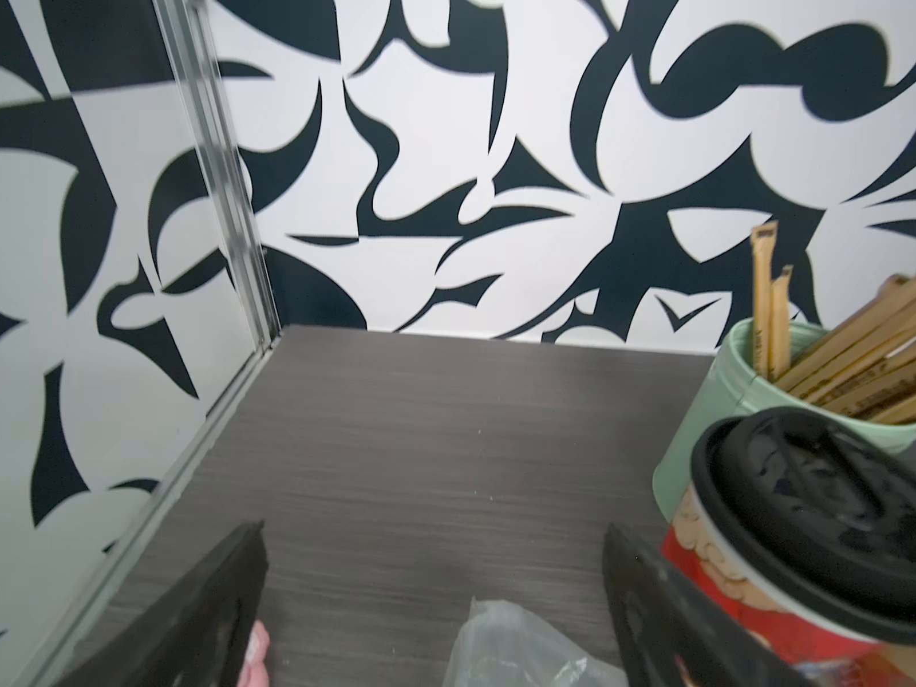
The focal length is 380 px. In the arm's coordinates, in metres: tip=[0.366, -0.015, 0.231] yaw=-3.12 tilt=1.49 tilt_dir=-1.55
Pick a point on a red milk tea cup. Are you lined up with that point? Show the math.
Red milk tea cup: pixel (812, 535)
Where the gripper would land if lowered vertically: below the picture
Offset right in the picture: about 0.136 m
Offset up in the picture: about 0.024 m
Picture right, in the arm's axes = (cos(yaw), sin(yaw)) = (cos(-3.12), sin(-3.12)) = (-1.000, -0.022)
Picture up, in the arm's axes = (-sin(yaw), cos(yaw)) = (0.022, -1.000)
Move = offset right * picture right + offset up * picture up = 0.136 * (-1.000, -0.022) + 0.024 * (0.022, -1.000) = (-0.135, -0.027) m
Target = tip + move = (0.366, -0.015) + (-0.135, -0.027) = (0.231, -0.042) m
Distance to move = sqrt((-0.135)^2 + (-0.027)^2) = 0.138 m
Lined up (within 0.02 m)? 0.138 >= 0.02, so no
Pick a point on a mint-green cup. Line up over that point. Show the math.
Mint-green cup: pixel (732, 394)
Where the gripper would land if lowered vertically: below the picture
Offset right in the picture: about 0.208 m
Offset up in the picture: about 0.145 m
Picture right, in the arm's axes = (cos(yaw), sin(yaw)) = (cos(-3.12), sin(-3.12)) = (-1.000, -0.022)
Picture up, in the arm's axes = (-sin(yaw), cos(yaw)) = (0.022, -1.000)
Move = offset right * picture right + offset up * picture up = 0.208 * (-1.000, -0.022) + 0.145 * (0.022, -1.000) = (-0.205, -0.150) m
Target = tip + move = (0.366, -0.015) + (-0.205, -0.150) = (0.161, -0.165) m
Distance to move = sqrt((-0.205)^2 + (-0.150)^2) = 0.254 m
Lined up before the move (within 0.02 m)? 0.254 >= 0.02, so no
